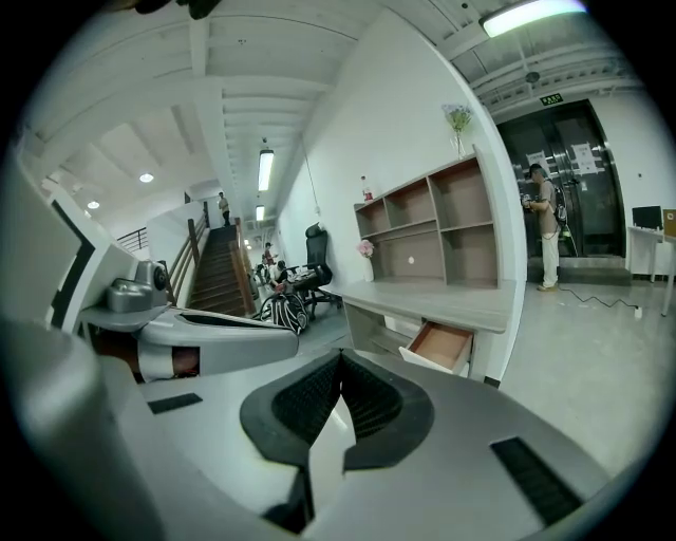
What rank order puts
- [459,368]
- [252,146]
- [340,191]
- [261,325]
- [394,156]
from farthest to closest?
[252,146] → [340,191] → [394,156] → [459,368] → [261,325]

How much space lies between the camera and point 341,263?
187.4 centimetres

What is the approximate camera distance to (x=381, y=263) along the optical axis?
4.096ft

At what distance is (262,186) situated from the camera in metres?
2.605

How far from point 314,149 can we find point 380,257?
1635mm

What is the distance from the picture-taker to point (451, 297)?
1.851ft

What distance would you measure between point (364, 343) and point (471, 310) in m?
0.946

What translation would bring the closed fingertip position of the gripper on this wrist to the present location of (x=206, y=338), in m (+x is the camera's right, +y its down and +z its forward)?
(-0.063, -0.019, -0.039)

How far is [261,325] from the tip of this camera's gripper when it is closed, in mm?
64

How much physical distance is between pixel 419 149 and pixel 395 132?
23.1 cm

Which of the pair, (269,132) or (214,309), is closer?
(269,132)

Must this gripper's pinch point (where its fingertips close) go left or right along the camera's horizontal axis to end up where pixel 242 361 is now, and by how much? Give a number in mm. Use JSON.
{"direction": "left", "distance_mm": 51}

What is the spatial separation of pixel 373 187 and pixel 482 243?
2.755 ft

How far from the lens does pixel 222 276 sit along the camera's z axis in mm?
3244

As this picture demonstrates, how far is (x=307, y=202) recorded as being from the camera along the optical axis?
2.256 metres

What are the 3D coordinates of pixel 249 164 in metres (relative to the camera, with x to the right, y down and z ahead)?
(-1.555, -1.941, 2.252)

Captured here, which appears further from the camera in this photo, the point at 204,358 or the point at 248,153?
the point at 248,153

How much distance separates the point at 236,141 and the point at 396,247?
101.87 inches

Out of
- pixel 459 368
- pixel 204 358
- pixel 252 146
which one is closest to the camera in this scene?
pixel 204 358

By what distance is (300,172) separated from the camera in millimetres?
2220

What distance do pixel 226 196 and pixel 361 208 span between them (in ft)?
10.303

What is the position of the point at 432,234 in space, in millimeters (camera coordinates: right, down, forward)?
(534, -235, 820)

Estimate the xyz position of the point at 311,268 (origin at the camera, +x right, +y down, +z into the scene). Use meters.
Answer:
(-0.369, -0.083, 2.104)

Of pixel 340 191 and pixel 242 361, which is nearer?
pixel 242 361

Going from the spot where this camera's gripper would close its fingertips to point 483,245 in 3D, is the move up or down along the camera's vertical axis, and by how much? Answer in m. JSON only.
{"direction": "up", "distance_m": 0.192}

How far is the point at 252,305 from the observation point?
2.647 meters

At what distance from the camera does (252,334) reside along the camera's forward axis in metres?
0.091
